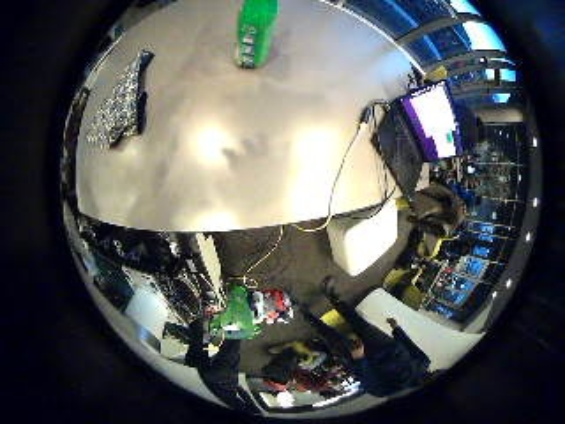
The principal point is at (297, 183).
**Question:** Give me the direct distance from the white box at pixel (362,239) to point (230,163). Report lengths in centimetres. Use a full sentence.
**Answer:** Measured in 3D, the distance from the white box at pixel (362,239) to point (230,163) is 99.3 centimeters.

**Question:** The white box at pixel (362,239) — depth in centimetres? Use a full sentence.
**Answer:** Measured from the camera, the white box at pixel (362,239) is 86.9 centimeters away.

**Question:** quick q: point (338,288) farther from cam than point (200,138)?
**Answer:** Yes

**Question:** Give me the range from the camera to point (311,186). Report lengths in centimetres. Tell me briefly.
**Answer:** The picture puts point (311,186) at a depth of 30.5 centimeters.

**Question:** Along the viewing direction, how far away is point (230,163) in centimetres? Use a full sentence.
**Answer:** In this image, the depth of point (230,163) is roughly 23.8 centimeters.

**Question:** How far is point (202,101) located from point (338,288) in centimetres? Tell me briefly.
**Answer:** Point (202,101) and point (338,288) sit about 200.5 centimeters from each other.

